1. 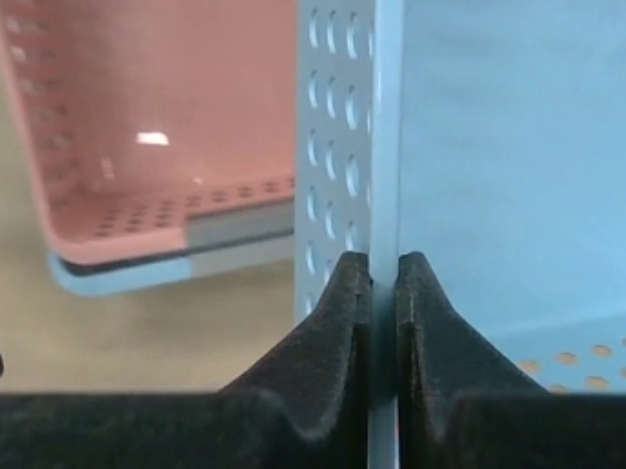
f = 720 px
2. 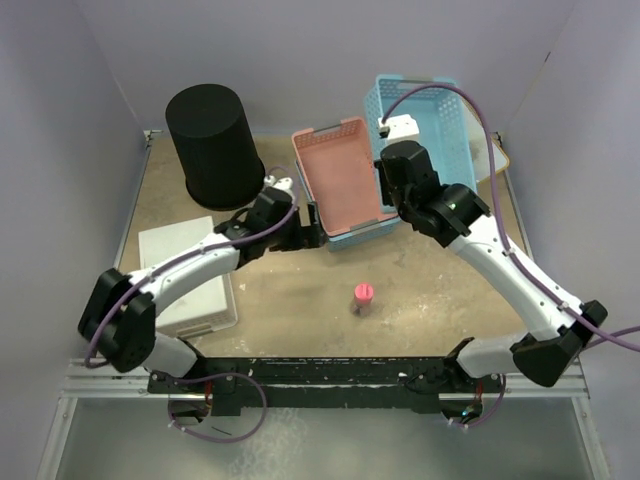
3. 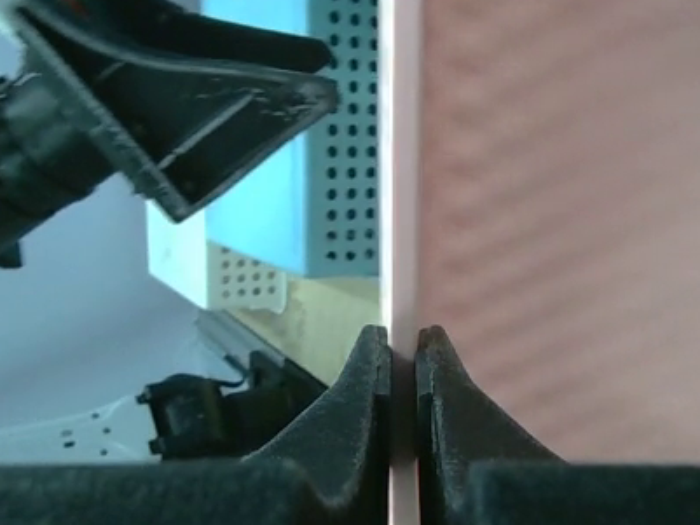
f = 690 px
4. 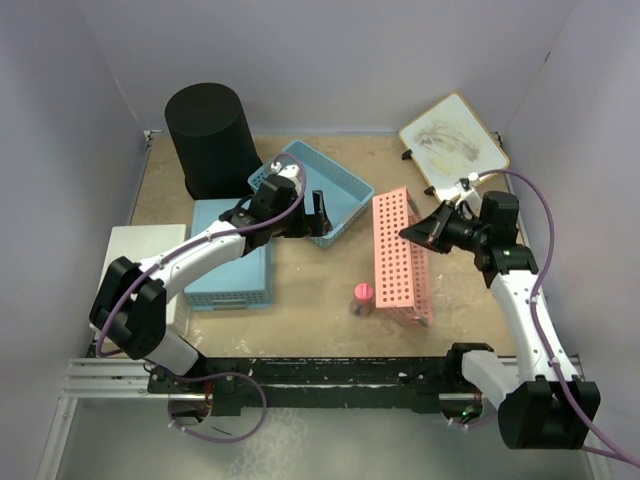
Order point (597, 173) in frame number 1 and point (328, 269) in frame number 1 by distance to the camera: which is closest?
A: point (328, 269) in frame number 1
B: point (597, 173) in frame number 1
A

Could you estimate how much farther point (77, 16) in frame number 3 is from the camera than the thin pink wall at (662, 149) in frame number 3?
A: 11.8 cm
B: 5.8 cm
B

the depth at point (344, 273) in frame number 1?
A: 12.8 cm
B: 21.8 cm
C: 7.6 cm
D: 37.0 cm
A

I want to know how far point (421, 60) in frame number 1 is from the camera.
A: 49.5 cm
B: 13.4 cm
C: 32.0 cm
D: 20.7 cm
D

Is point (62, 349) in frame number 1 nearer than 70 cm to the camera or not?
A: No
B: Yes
B

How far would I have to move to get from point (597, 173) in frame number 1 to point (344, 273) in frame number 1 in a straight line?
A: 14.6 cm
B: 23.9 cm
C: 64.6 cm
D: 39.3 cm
A

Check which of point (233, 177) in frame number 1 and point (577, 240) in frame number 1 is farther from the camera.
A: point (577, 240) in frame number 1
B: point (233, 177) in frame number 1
B

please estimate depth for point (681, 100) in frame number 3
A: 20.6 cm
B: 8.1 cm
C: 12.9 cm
A

